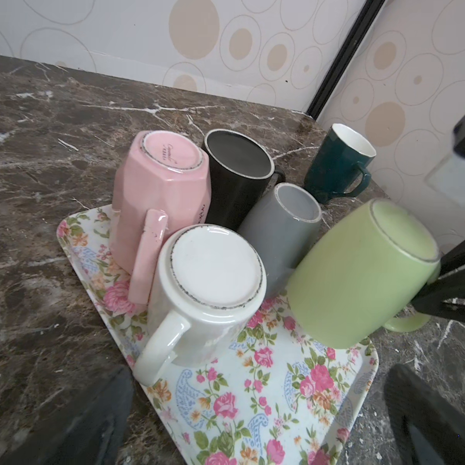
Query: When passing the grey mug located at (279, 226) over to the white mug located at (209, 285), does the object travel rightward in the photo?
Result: No
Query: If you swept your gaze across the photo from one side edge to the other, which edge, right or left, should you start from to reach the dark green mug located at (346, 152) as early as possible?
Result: Right
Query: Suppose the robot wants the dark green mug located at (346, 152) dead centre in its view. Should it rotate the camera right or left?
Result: Right
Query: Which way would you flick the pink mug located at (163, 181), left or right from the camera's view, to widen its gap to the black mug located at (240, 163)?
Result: Left
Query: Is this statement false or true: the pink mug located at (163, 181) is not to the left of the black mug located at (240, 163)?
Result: False
